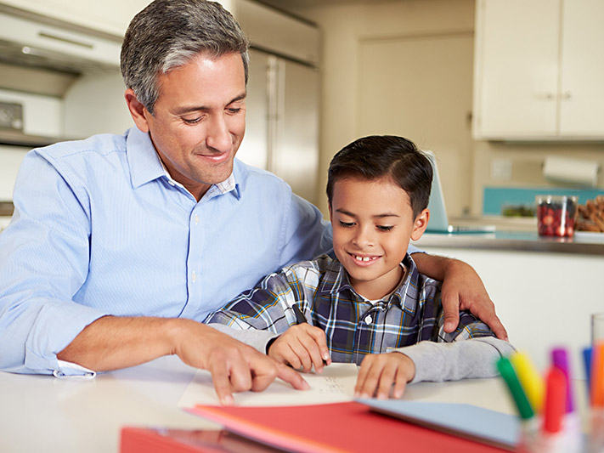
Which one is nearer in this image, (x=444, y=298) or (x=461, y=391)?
(x=461, y=391)

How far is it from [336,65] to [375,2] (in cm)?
56

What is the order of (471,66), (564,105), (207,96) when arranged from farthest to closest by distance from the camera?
(471,66), (564,105), (207,96)

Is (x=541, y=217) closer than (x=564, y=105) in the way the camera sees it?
Yes

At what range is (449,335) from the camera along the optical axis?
115 centimetres

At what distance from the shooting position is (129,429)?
57cm

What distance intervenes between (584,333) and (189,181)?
1.30 meters

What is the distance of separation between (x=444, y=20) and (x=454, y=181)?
120 cm

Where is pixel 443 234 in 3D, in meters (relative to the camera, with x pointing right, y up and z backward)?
(0.47, -0.03, -2.22)

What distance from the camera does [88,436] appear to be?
67cm

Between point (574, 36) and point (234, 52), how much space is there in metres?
3.46

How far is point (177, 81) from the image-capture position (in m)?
1.10

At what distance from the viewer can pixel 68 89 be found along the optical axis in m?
3.72

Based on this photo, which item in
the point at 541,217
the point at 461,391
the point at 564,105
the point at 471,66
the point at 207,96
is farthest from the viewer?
the point at 471,66

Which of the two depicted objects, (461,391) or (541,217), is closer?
(461,391)

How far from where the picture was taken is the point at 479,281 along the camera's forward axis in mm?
1196

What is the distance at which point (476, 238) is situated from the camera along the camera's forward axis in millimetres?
2082

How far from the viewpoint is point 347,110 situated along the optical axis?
17.7ft

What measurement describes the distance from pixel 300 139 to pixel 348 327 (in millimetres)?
3793

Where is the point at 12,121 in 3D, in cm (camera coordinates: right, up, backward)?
(-150, 54, -341)

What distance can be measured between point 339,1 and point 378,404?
5.01 m

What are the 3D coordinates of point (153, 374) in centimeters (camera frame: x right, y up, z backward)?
(-20, -20, -89)

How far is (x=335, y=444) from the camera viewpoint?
537 mm
